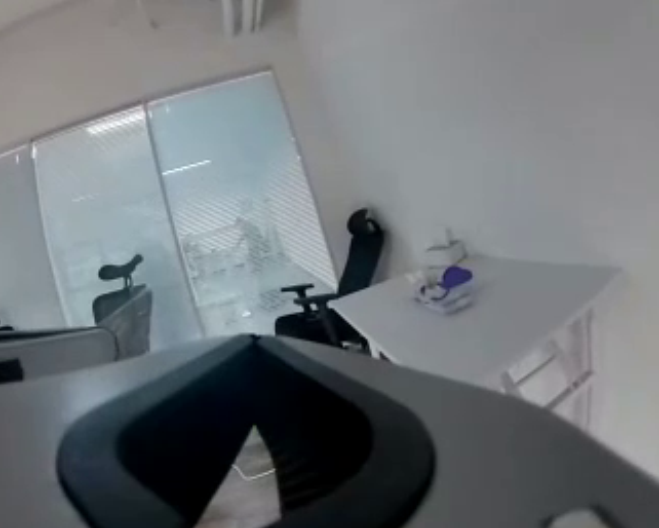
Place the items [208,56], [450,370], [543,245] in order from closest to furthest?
[450,370]
[543,245]
[208,56]

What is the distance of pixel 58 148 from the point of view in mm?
1627

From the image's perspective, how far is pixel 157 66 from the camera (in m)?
1.748

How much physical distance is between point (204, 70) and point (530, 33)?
210.1 cm

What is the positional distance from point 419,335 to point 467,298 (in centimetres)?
18.0

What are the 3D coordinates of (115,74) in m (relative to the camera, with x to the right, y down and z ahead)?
(-1.569, -1.368, 1.662)

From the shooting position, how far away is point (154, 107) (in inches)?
70.78

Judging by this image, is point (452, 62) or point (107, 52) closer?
point (452, 62)

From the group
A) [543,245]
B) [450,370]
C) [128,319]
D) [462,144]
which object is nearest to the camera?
[450,370]

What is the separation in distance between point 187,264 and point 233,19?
6.002 feet

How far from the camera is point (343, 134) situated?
6.358 feet

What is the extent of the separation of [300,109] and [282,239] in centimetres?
96.6

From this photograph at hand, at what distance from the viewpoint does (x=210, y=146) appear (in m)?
1.949

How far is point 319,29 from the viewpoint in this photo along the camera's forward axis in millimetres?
1616

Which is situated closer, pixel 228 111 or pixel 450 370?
pixel 450 370

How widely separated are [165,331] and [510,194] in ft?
6.983

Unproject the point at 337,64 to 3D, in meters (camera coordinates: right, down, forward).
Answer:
(0.093, -1.162, 1.609)

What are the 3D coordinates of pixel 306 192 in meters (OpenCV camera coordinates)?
(-0.151, -0.506, 2.173)

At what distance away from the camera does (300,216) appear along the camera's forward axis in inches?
85.69

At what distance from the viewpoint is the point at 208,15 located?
1.799 meters

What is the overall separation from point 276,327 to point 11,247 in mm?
2099

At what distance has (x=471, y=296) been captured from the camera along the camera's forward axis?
2.899 feet

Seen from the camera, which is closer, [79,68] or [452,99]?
[452,99]
